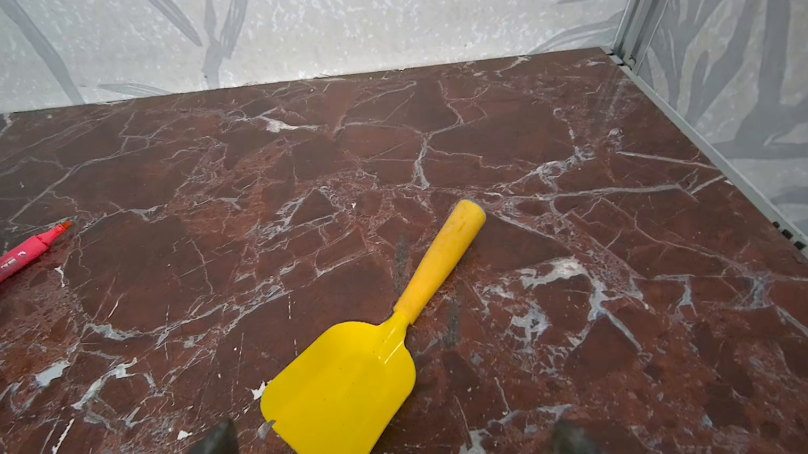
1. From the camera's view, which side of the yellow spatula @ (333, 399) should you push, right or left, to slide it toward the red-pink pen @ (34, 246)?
right
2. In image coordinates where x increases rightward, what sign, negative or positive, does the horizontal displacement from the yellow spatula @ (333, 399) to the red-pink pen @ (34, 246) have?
negative
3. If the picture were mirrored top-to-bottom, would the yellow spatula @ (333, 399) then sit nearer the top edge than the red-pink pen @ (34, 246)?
yes
